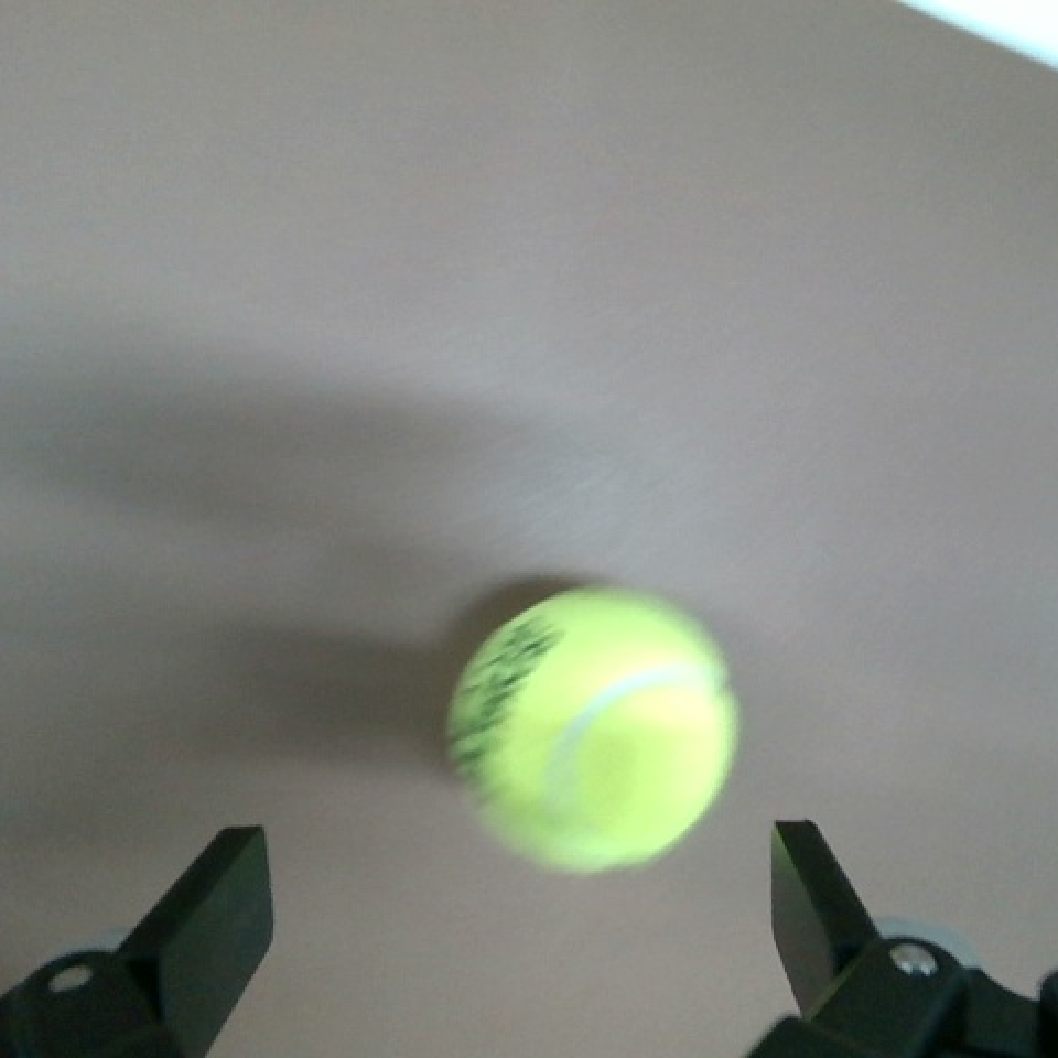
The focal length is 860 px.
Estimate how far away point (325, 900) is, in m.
0.24
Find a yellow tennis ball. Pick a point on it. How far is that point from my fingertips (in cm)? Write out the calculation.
Where the fingertips would meet: pixel (522, 842), depth ≈ 16.4 cm
Yellow tennis ball: pixel (596, 726), depth ≈ 18.4 cm
Forward = object depth - fingertip depth = 18.4 - 16.4 = 2.0 cm
Right of the fingertips ≈ 1.5 cm
Down from the fingertips ≈ -1.8 cm
Total distance = √(forward² + right² + down²) = √(2.0² + 1.5² + (-1.8)²) = 3.1 cm
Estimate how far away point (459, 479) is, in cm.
24.2
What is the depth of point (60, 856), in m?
0.23
